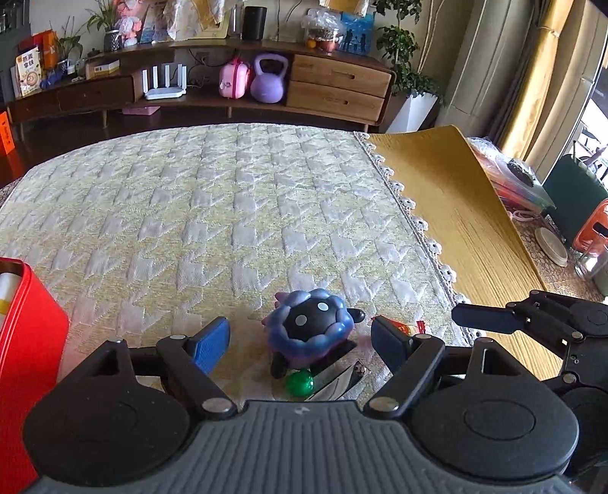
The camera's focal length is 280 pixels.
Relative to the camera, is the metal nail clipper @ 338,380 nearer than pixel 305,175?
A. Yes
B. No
A

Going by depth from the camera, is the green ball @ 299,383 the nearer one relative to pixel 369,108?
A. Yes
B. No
A

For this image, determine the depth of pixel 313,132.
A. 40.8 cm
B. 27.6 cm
A

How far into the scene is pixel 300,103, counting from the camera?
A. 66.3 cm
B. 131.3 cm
B

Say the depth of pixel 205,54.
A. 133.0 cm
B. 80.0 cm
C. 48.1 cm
A

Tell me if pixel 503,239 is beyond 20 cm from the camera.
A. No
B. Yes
B

